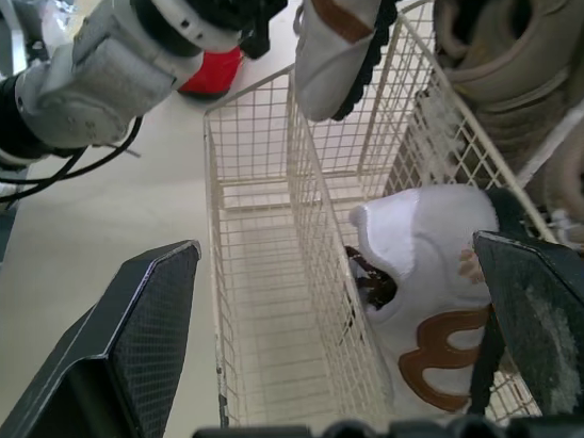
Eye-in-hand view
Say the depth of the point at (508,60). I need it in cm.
17.9 cm.
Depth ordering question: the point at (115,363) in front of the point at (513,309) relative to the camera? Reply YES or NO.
YES.
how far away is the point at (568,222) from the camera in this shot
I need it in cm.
15.3 cm.
